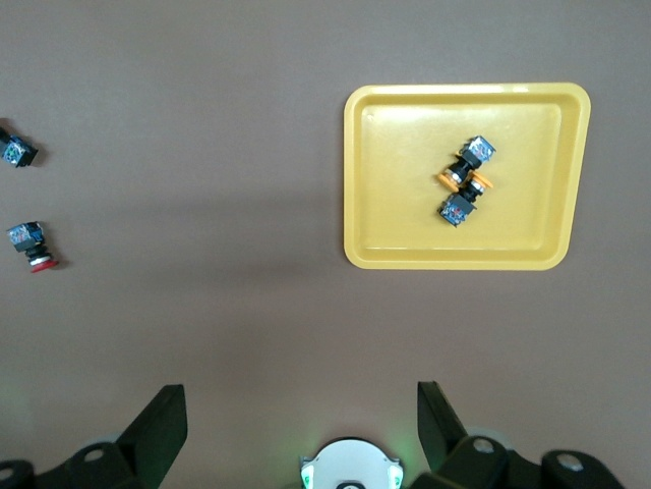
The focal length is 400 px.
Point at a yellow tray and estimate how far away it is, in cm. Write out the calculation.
Location: (405, 132)
Opposite edges: (345, 176), (579, 176)
Span in pixels = 579 - 345 = 234 px
Physical span ≈ 33.4 cm
Distance = focal length * physical span / span in pixels = 400 * 33.4 / 234 = 57.1 cm
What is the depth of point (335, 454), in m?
0.705
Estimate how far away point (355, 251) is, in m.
0.603
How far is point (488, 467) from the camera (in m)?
0.096
